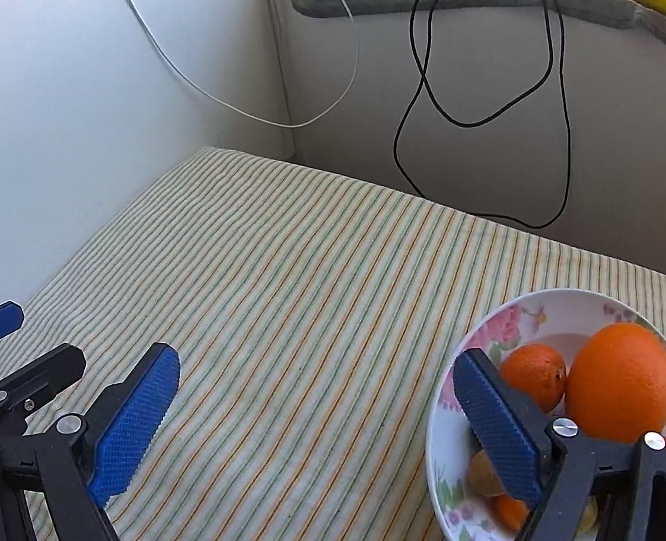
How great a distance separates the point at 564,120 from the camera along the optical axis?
331 mm

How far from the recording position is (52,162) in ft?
0.799

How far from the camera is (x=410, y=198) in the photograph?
296 millimetres

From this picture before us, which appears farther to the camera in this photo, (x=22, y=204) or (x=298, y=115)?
(x=298, y=115)

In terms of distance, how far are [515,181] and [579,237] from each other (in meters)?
0.127

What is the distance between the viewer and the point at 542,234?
1.476ft

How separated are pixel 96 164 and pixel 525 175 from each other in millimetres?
490

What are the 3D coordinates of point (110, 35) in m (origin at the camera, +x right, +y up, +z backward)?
(-0.206, 0.216, -0.240)

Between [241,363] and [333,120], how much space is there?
39.2 centimetres

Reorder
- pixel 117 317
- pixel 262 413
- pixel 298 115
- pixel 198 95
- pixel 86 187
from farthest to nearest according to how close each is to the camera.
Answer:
pixel 298 115, pixel 198 95, pixel 86 187, pixel 117 317, pixel 262 413

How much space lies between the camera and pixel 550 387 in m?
0.148

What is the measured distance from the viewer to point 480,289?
0.232 metres

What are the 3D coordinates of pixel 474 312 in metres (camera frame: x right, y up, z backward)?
(0.091, -0.027, -0.222)

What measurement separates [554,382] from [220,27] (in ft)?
1.530

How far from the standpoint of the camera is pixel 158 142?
1.132ft

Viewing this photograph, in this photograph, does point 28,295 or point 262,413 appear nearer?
point 262,413

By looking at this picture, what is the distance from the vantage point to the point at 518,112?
35.6 centimetres
